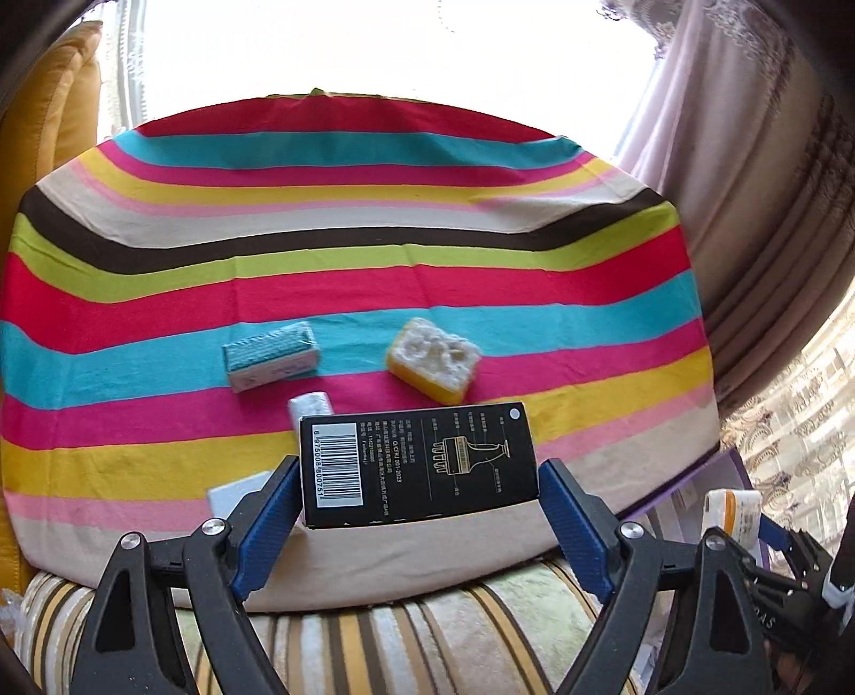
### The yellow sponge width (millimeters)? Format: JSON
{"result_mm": 63}

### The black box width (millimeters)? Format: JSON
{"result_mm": 37}

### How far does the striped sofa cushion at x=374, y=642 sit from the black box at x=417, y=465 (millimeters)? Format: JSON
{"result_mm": 124}

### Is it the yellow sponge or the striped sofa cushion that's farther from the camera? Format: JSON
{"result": "yellow sponge"}

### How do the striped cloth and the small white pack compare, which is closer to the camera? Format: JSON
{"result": "small white pack"}

